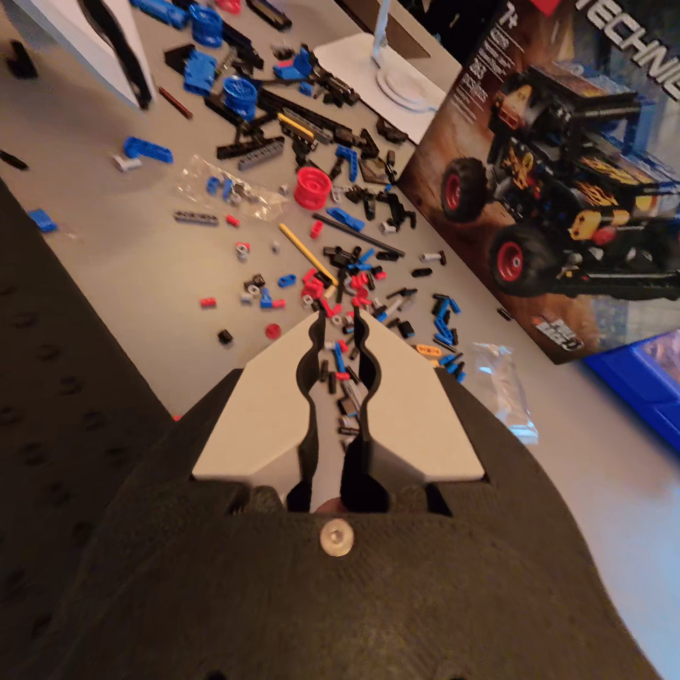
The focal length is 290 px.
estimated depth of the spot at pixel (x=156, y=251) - 0.204 m
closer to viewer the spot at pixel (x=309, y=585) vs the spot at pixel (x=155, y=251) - The spot at pixel (x=309, y=585)
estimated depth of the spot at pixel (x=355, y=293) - 0.242 m
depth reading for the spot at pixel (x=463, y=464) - 0.066 m
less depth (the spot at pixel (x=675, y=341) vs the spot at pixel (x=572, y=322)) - The spot at pixel (x=572, y=322)
